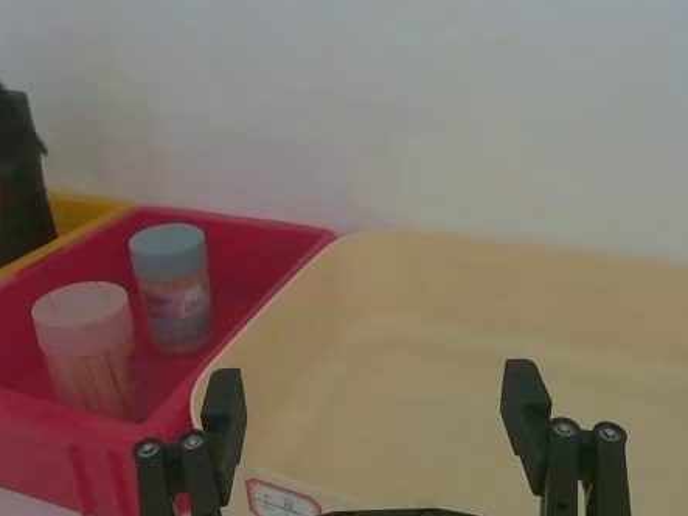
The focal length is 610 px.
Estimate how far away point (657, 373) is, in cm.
39.7
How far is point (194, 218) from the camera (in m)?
0.48
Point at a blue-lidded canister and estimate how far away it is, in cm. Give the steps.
Position in the image: (168, 254)
Endpoints: (164, 224), (182, 352)
Apparent size = √((182 − 164)² + (352 − 224)²) = 129 px
Real size ≈ 8.8 cm
Distance = focal length × real size ÷ apparent size = 610 × 8.8 ÷ 129 = 41.6 cm
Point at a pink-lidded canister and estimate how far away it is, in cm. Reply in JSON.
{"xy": [86, 334], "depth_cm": 31.3}
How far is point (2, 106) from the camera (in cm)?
30.4
